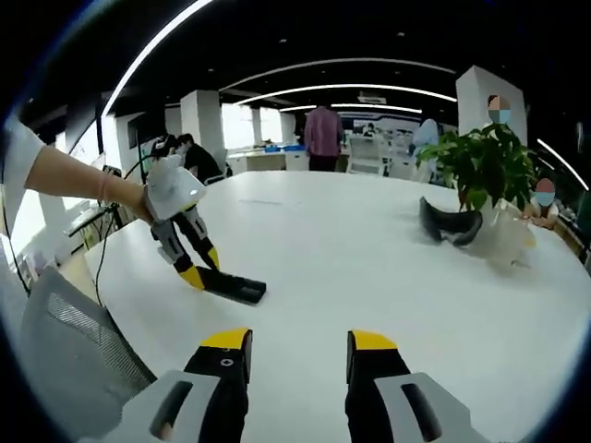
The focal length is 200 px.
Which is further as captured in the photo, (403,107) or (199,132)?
(403,107)

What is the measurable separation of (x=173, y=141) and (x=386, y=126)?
444.6cm

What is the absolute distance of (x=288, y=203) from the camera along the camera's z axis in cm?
63.1

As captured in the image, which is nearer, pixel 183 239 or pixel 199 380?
pixel 199 380

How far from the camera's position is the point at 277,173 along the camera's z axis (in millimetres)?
1156

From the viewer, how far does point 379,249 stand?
0.37 m

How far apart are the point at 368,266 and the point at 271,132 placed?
5.54 meters

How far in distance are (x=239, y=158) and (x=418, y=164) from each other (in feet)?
9.66

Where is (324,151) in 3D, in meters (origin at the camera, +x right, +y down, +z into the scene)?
(0.310, -0.944, 2.021)

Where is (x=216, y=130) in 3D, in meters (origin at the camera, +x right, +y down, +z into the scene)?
(-1.579, -2.084, 3.200)

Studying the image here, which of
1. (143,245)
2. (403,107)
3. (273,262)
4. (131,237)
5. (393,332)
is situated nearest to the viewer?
(393,332)

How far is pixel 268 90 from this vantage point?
11.999 ft

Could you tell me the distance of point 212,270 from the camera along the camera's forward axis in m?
0.32

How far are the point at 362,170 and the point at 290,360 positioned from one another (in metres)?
2.32

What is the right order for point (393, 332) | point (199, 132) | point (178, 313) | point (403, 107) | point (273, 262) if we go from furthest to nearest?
point (403, 107), point (199, 132), point (273, 262), point (178, 313), point (393, 332)

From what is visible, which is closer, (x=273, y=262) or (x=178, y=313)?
(x=178, y=313)

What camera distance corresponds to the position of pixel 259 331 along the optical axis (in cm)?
22.4

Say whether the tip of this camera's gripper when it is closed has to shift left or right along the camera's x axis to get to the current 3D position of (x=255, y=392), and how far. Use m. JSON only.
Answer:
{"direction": "left", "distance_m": 0.054}

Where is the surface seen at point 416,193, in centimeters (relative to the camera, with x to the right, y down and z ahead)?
(51.0, -18.4, 71.0)

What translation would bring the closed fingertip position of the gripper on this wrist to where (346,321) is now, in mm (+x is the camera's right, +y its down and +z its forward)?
(53, 56, 103)

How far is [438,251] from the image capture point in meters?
0.34

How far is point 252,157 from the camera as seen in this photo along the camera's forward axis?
9.474 feet

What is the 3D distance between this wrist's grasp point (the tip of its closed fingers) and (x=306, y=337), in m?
0.11

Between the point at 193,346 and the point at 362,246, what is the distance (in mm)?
347

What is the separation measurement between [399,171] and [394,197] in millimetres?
1818

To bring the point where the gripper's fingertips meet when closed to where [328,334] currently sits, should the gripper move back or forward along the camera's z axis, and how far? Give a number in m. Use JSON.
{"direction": "forward", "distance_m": 0.088}

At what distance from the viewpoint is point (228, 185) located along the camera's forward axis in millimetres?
945
